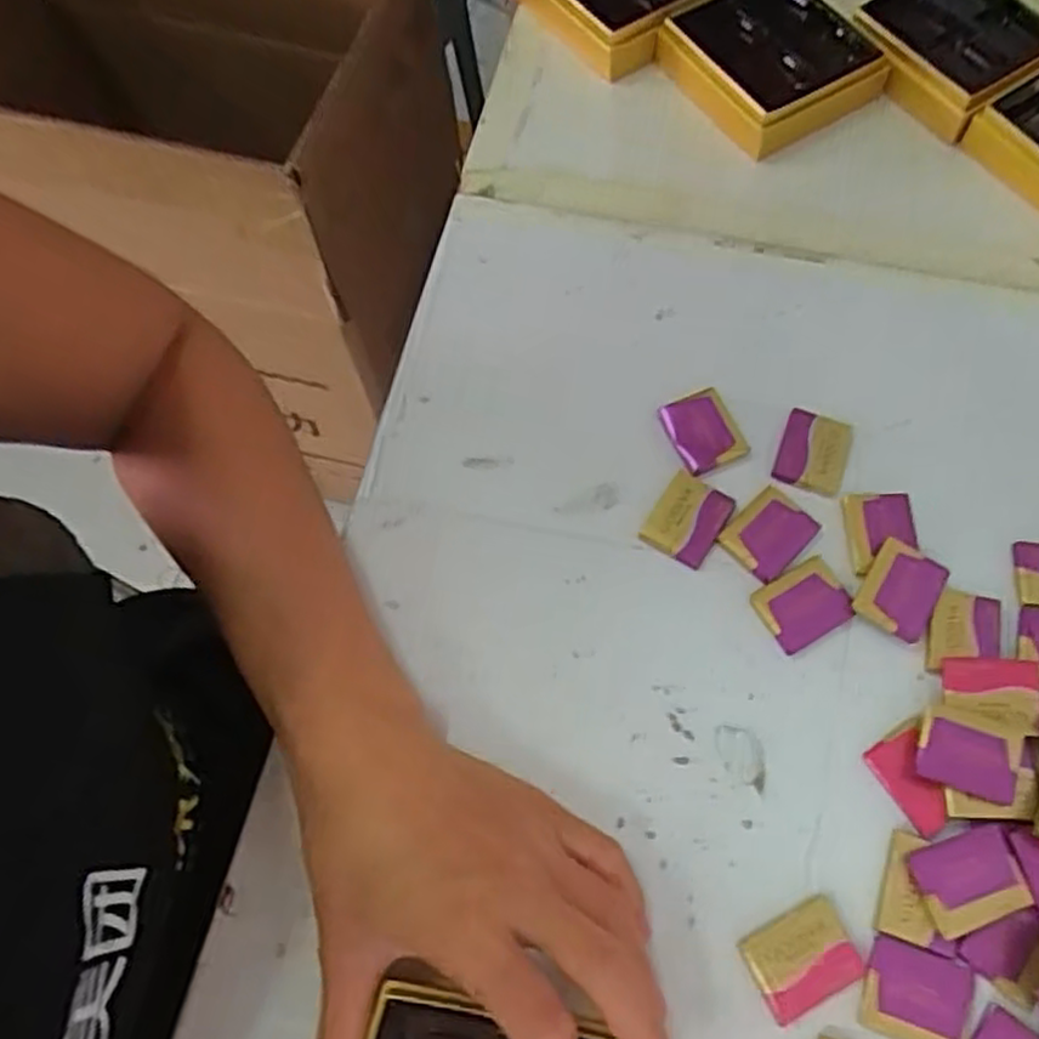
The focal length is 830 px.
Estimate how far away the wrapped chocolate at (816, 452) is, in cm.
39.9
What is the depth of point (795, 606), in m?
0.369
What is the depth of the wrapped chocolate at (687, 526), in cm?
38.4
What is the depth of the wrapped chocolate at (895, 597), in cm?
37.1
